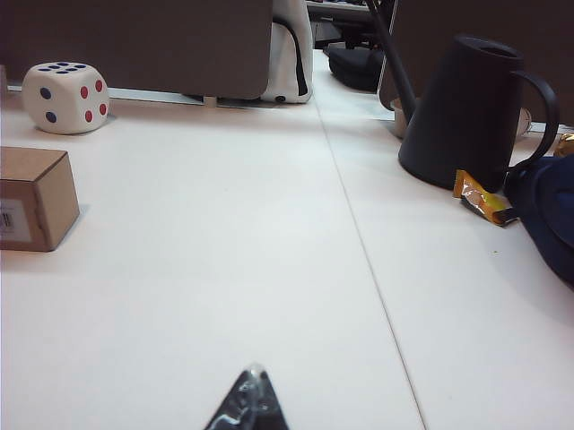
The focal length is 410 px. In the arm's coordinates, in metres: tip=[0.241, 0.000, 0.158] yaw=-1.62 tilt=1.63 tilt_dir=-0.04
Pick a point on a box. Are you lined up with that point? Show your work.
Box: pixel (39, 201)
Spot straight below the gripper: below the image
Gap right in the image ≈ -0.190 m
Gap up in the image ≈ 0.218 m
Image right, in the arm's axes = (cos(yaw), sin(yaw)) = (cos(-1.62), sin(-1.62)) = (-0.049, -0.999)
Image up, in the arm's axes = (-sin(yaw), cos(yaw)) = (0.999, -0.049)
Move = gap right × image right + gap up × image up = -0.190 × (-0.049, -0.999) + 0.218 × (0.999, -0.049) = (0.227, 0.179) m
New position = tip + move = (0.241, 0.000) + (0.227, 0.179) = (0.468, 0.179) m
Distance to move = √(0.227² + 0.179²) = 0.289 m
Lined up (within 0.02 m)? 0.289 ≥ 0.02, so no
